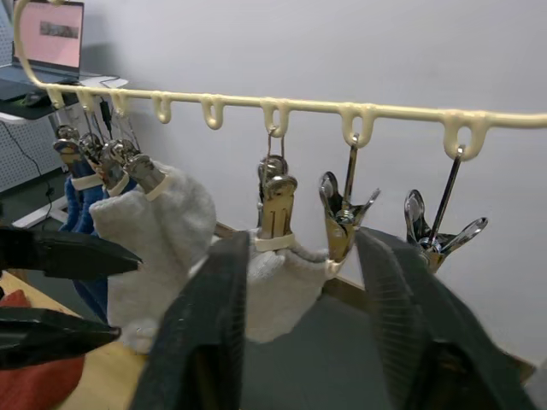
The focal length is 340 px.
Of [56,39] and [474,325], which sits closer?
[474,325]

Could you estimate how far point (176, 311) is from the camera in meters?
0.07

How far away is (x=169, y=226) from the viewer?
285 mm

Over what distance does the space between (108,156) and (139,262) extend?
0.10 metres

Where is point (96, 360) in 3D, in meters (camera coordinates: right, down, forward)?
(-0.183, 0.162, 0.339)

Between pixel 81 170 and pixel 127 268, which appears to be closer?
pixel 127 268

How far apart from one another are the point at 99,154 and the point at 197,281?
0.709 feet

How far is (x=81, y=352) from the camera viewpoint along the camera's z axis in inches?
6.15

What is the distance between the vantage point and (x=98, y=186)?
10.38 inches

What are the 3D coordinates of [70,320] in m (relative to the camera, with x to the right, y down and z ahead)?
(-0.097, 0.056, 0.157)

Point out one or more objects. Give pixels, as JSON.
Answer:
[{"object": "blue sock", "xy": [79, 200]}]

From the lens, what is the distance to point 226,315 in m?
0.07

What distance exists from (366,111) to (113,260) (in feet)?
0.51

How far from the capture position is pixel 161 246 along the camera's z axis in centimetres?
29.0

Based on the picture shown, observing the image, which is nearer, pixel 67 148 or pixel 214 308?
pixel 214 308

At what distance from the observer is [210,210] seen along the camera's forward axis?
318mm

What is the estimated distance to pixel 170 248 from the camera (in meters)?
0.30

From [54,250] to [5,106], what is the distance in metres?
1.04
